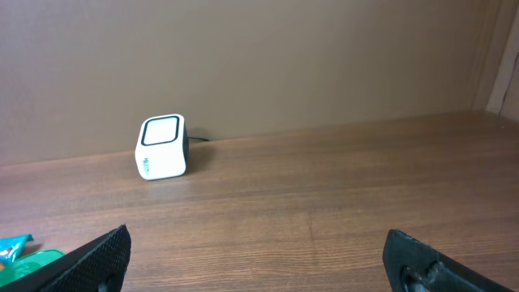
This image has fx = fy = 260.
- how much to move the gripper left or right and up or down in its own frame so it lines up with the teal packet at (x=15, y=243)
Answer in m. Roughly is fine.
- left 0.33m, then down 0.20m
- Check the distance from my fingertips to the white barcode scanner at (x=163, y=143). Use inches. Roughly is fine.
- 17in
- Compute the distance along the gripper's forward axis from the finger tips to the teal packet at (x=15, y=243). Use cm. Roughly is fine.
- 20cm
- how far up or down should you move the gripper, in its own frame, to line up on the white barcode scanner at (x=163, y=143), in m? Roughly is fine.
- down 0.13m
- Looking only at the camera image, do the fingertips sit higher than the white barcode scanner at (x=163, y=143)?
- no
